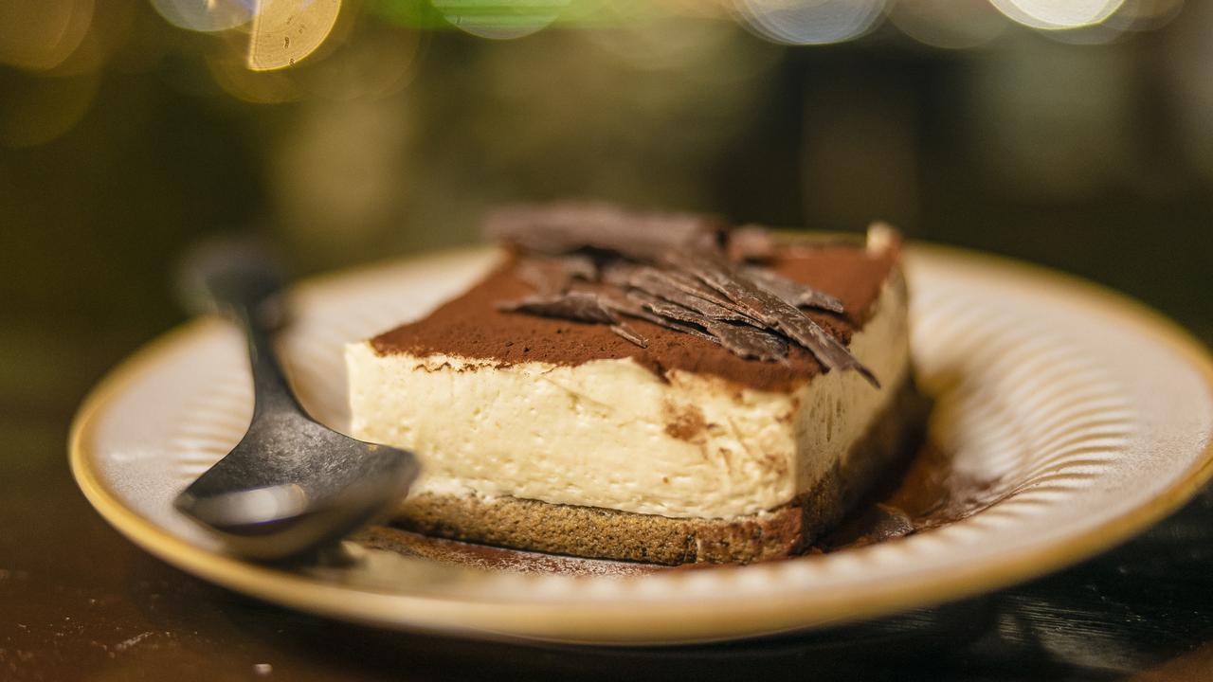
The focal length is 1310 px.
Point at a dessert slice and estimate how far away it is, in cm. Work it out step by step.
Location: (646, 389)
Edges: (355, 414), (909, 370)
Apparent span = sqrt((909 - 355)^2 + (414 - 370)^2) = 556 px
True span ≈ 8.5 cm
Distance = focal length * true span / apparent span = 1310 * 8.5 / 556 = 20.0 cm
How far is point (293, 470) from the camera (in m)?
0.19
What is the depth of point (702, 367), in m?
0.19
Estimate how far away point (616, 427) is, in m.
0.19
